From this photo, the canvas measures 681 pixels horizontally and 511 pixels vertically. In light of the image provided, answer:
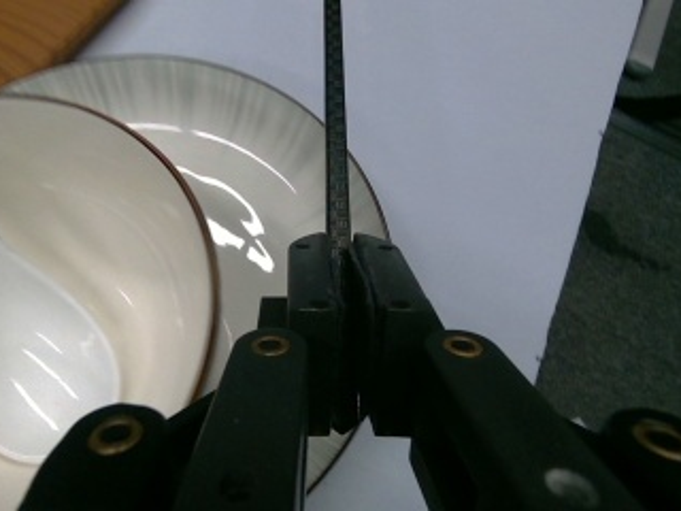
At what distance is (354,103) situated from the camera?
0.719 feet

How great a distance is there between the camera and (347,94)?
22.1 cm

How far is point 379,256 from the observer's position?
0.098 metres

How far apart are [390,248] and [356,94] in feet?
0.458

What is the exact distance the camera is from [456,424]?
0.204 ft

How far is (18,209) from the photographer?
0.135m

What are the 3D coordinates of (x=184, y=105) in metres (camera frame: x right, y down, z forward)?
(-0.064, -0.061, 0.183)

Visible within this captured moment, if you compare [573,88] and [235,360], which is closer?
[235,360]

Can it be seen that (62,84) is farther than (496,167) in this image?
No

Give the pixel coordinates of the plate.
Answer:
(275,160)

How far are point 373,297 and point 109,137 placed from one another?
8.4cm

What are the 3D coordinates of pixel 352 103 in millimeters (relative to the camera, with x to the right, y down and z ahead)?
(5, -72, 219)

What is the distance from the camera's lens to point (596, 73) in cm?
25.1

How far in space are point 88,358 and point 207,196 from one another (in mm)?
75

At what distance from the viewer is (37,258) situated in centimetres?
14.3

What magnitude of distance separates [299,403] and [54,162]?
0.115 metres

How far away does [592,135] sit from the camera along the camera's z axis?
235mm
